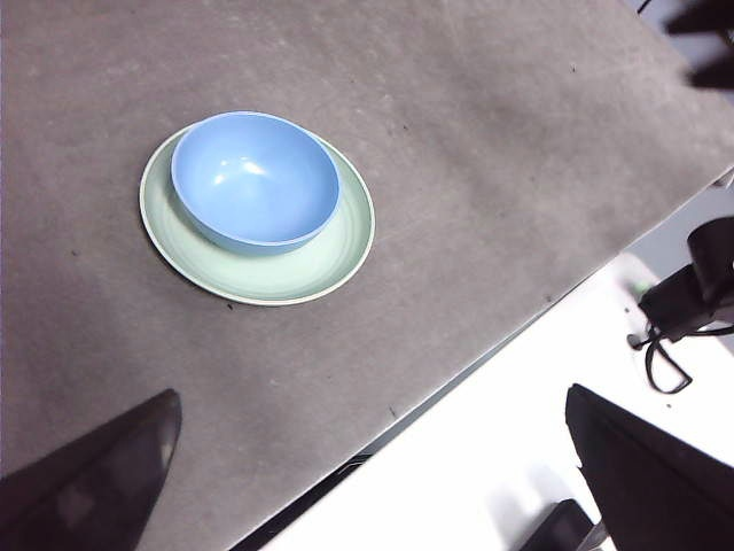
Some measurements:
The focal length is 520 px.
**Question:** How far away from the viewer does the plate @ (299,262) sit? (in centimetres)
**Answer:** 45.7 centimetres

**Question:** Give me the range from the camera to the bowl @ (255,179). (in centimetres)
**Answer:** 48.1 centimetres

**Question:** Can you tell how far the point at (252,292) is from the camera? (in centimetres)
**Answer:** 42.8 centimetres

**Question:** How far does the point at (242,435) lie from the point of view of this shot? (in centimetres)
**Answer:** 37.7 centimetres

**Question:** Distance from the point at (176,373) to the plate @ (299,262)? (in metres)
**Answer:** 0.137 metres

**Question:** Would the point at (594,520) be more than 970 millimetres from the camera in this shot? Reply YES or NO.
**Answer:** NO

